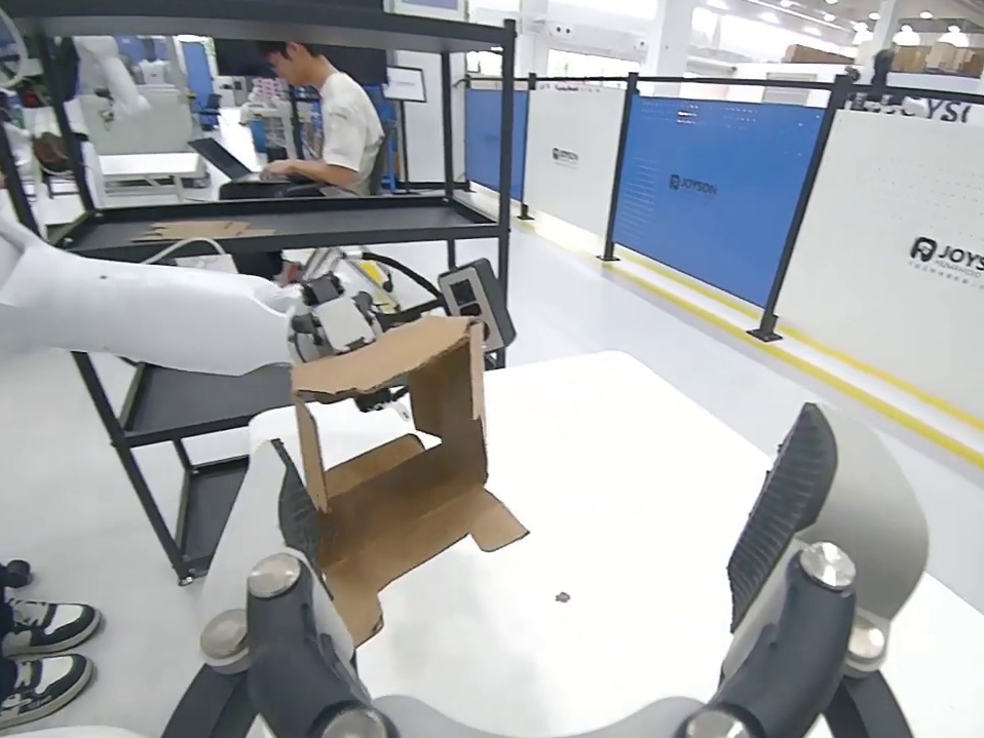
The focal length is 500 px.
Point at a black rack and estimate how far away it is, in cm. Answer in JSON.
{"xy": [168, 404], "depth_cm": 96.6}
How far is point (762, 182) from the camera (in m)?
2.32
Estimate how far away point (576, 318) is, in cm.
242.8
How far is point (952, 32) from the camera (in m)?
4.12
